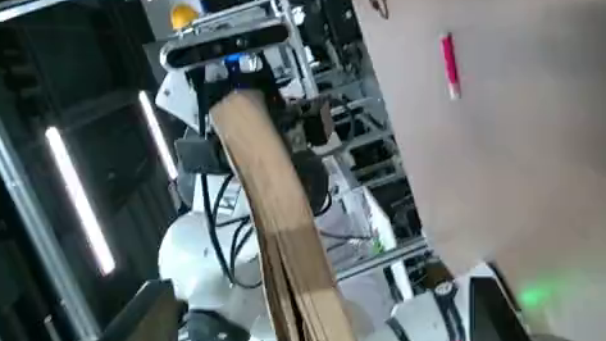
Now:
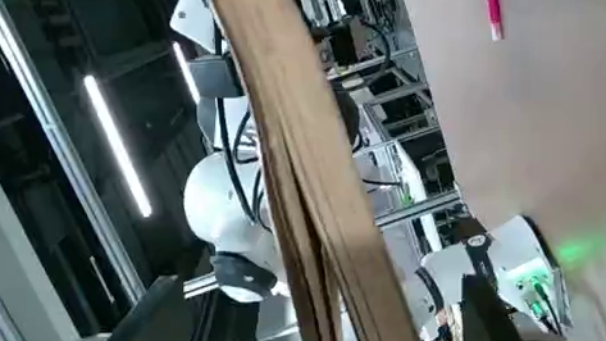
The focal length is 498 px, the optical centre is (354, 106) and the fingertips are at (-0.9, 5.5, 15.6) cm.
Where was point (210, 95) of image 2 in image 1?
[195, 171]
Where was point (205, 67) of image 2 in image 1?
[191, 148]
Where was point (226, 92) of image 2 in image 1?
[210, 170]
